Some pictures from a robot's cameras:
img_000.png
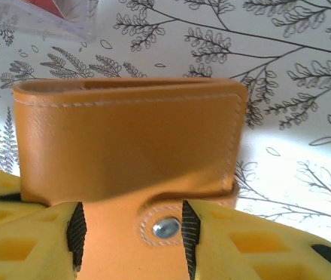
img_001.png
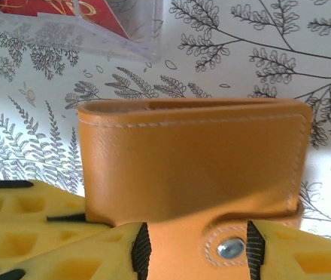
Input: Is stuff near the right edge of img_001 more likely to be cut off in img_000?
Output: No
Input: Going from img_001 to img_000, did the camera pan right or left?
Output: Right
